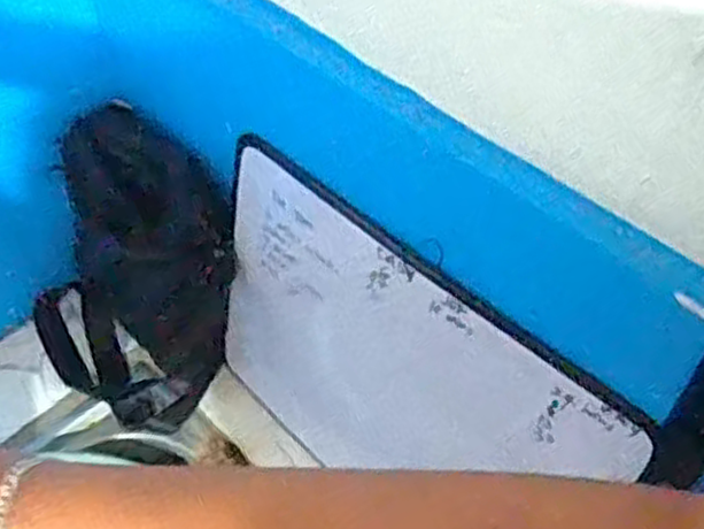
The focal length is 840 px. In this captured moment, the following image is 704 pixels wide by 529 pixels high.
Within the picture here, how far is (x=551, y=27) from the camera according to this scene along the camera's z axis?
0.410m

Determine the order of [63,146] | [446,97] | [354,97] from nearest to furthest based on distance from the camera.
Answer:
[446,97]
[354,97]
[63,146]

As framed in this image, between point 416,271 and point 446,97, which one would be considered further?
point 416,271

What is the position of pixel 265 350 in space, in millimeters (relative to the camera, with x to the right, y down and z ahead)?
(-83, 83, 807)

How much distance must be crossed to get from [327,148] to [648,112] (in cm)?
26.0

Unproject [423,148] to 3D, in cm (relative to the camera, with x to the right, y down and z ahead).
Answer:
(4.6, -7.4, 53.5)

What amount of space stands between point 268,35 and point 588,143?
0.254m

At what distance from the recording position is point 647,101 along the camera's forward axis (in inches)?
15.77

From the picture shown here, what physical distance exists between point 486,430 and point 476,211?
0.612 feet

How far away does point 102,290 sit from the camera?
2.743 ft

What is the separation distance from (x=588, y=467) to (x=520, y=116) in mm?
251

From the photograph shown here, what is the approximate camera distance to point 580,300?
1.652 feet

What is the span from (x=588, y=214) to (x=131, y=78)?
48.0 centimetres

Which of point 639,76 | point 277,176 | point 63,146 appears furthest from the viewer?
point 63,146

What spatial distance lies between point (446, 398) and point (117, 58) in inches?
16.93

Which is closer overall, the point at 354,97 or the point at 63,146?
the point at 354,97

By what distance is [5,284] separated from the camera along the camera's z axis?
82.8cm

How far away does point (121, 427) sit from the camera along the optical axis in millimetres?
849

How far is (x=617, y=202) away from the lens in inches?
17.72

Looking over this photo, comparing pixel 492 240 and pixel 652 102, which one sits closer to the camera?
pixel 652 102

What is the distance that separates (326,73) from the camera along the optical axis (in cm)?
56.4

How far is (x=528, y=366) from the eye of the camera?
0.561m

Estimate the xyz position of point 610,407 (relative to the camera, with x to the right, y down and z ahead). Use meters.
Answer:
(0.163, 0.090, 0.529)
